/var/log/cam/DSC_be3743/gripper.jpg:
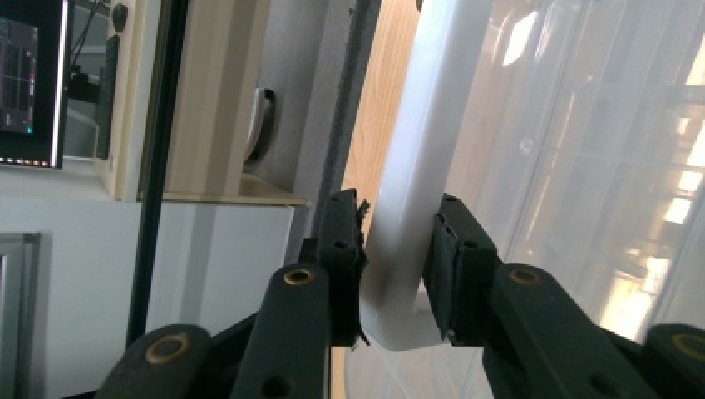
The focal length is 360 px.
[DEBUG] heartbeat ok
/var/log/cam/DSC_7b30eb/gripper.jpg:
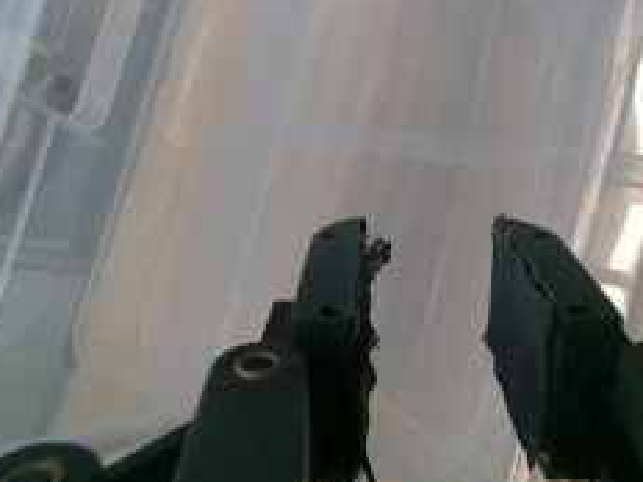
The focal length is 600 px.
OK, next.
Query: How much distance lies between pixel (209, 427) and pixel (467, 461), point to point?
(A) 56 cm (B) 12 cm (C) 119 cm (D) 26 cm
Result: (D) 26 cm
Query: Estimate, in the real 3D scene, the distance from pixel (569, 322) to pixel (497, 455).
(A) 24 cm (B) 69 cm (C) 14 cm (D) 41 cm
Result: (A) 24 cm
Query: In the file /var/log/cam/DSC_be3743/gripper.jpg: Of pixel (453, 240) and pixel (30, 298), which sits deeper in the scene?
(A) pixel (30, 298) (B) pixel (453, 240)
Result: (A) pixel (30, 298)
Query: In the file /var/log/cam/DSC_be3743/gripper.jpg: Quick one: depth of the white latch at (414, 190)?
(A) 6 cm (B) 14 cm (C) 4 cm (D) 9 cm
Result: (D) 9 cm
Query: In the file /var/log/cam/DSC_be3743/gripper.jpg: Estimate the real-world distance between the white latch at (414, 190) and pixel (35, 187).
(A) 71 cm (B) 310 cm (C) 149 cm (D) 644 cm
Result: (C) 149 cm
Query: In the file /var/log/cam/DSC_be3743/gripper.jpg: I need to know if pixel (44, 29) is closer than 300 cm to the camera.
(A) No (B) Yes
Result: (B) Yes
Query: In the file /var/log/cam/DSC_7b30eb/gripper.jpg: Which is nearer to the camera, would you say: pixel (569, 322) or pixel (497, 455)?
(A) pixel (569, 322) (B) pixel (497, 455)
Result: (A) pixel (569, 322)
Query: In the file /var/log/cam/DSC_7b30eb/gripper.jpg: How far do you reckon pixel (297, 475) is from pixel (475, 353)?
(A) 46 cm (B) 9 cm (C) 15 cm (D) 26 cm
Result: (D) 26 cm
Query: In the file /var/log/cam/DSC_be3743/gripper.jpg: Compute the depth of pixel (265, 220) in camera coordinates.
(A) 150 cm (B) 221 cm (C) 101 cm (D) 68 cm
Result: (A) 150 cm
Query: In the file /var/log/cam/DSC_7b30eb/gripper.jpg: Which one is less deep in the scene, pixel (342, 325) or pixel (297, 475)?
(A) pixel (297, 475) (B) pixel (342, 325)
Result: (A) pixel (297, 475)
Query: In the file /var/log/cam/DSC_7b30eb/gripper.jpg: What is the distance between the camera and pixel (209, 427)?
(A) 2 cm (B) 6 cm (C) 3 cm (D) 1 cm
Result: (B) 6 cm
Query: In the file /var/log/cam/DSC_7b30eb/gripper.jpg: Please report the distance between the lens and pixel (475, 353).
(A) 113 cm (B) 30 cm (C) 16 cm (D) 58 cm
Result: (B) 30 cm
